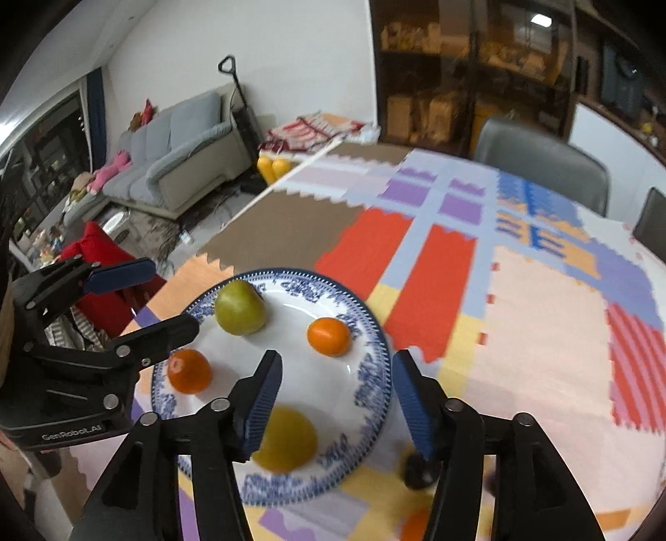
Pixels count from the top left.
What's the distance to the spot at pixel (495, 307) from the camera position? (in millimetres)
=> 221 millimetres
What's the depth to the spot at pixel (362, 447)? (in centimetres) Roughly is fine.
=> 15 centimetres
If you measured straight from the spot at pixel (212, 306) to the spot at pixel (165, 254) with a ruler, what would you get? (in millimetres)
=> 1682 millimetres
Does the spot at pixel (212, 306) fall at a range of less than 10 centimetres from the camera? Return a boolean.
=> False
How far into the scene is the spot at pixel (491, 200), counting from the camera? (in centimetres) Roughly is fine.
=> 34 centimetres
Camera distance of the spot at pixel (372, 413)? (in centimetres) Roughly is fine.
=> 17 centimetres
